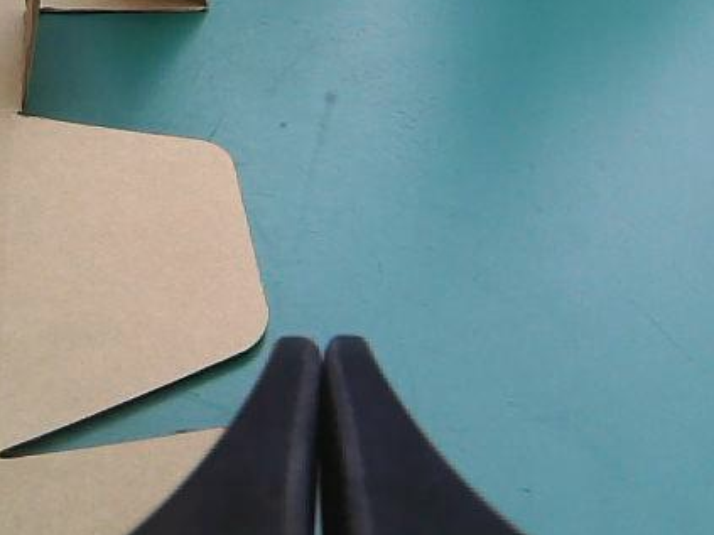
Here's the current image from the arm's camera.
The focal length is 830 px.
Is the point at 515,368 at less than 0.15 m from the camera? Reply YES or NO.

NO

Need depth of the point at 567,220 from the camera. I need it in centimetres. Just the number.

40.3

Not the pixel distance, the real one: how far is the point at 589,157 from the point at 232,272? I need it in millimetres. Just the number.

205

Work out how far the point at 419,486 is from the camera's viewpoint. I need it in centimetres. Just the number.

8.4

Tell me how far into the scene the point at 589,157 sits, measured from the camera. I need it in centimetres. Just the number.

43.9

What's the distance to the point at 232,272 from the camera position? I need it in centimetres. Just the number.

34.8

